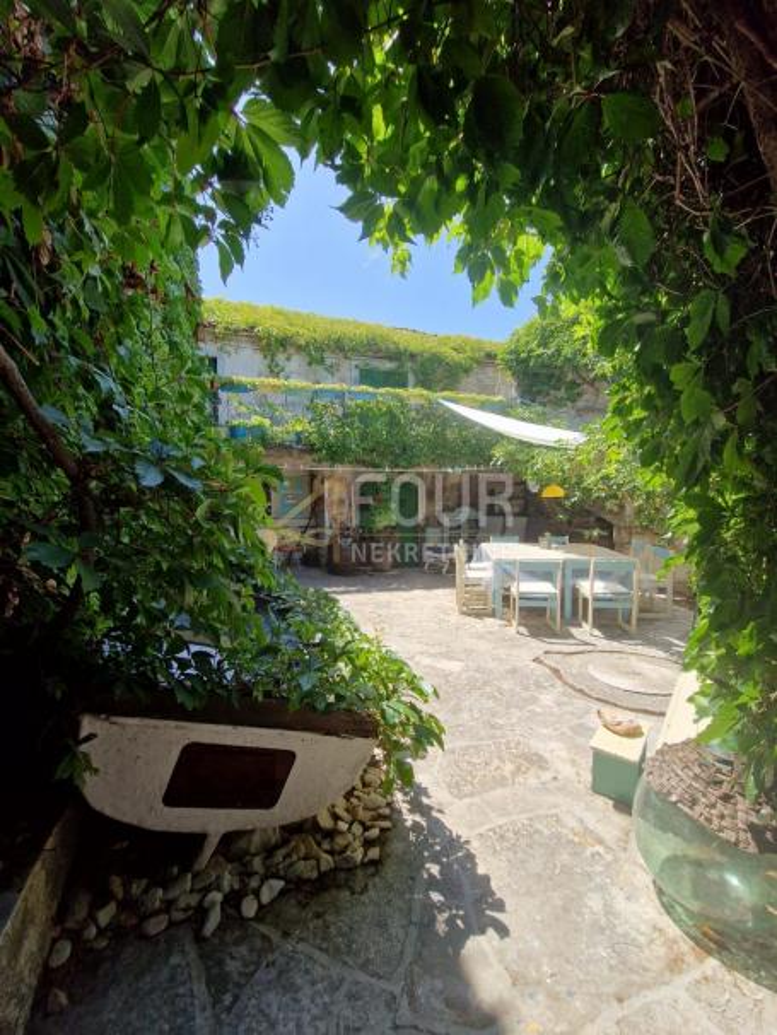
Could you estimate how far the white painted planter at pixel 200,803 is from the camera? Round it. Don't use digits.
two hundred eighty centimetres

